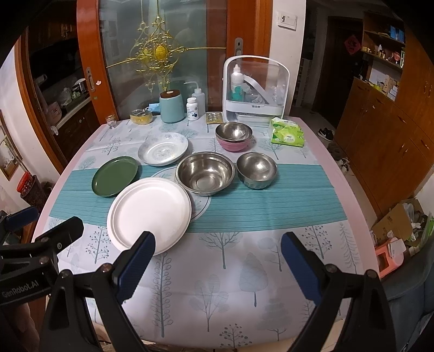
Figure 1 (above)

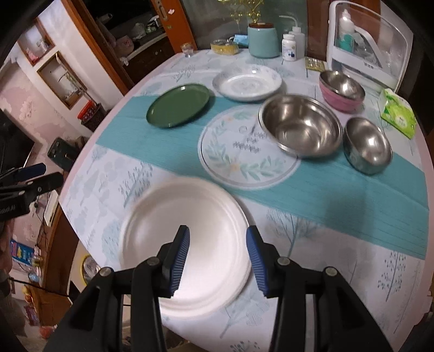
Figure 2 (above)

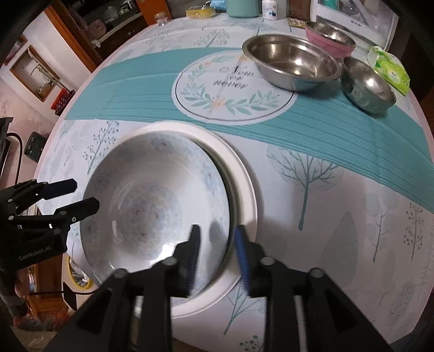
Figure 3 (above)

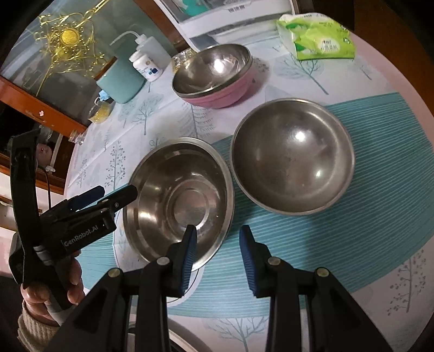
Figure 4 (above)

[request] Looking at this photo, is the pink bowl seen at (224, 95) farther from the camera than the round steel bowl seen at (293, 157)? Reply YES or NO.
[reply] YES
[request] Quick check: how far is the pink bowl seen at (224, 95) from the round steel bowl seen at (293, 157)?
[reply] 112 mm
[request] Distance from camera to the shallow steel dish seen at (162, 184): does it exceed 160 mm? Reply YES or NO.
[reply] YES
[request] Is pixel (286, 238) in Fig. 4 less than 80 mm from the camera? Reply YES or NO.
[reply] NO
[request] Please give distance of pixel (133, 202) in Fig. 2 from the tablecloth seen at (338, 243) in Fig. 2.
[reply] 374 mm
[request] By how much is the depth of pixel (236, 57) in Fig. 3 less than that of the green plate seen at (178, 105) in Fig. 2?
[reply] 149 mm
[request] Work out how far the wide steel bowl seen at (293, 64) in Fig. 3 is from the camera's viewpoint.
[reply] 207 mm
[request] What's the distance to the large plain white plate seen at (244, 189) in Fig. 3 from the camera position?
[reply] 150 mm
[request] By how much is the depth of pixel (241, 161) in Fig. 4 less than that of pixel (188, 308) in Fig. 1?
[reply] 107 mm
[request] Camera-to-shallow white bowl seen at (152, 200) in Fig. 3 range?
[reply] 164 mm
